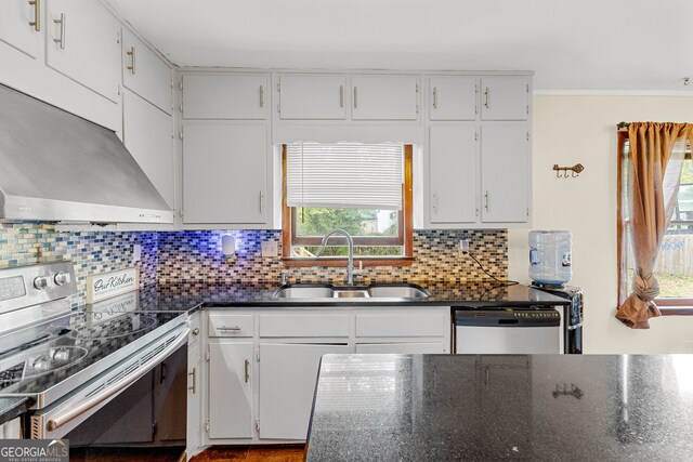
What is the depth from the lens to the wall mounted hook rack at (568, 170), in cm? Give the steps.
Edge pixels: (553, 170), (584, 168)
True size across the line of sight: about 24.7 cm
Apparent size = sqrt((584 - 553)^2 + (170 - 168)^2) = 31 px
Focal length: about 370 px
Distance = focal length * true size / apparent size = 370 * 24.7 / 31 = 294.8 cm
